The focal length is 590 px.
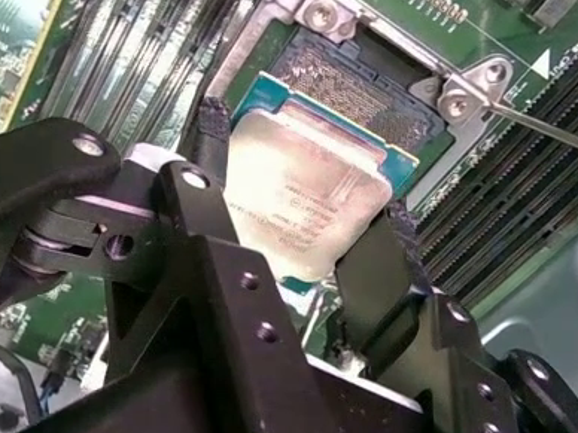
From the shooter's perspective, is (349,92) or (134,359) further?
(349,92)

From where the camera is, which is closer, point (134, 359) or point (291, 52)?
point (134, 359)

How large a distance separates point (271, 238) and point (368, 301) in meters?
0.031

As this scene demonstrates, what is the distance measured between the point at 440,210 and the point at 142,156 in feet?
0.357

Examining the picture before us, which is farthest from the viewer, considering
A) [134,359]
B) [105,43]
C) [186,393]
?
[105,43]

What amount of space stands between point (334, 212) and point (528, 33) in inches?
2.89

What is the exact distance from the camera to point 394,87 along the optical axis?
16.9cm

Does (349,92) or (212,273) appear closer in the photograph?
(212,273)

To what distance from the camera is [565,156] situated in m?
0.185

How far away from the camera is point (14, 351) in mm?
231

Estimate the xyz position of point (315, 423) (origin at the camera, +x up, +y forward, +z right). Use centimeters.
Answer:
(-2.4, 6.8, 0.3)

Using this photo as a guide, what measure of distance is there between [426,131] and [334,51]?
37 mm

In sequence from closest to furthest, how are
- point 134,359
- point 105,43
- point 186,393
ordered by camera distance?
point 186,393 → point 134,359 → point 105,43

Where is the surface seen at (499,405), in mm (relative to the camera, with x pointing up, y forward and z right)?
(-30, 93, 33)

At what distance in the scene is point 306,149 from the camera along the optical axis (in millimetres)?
140

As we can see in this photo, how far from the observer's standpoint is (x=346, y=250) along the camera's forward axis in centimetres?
15.8

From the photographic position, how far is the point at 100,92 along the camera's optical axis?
6.63 inches

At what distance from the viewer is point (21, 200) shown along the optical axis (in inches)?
3.25

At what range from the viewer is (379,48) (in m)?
0.166

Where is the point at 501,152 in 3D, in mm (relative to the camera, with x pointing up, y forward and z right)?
(19, 180, 63)

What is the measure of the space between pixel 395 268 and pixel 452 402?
0.162 ft

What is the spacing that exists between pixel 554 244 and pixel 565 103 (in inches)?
2.02

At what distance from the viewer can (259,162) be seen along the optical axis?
142 millimetres
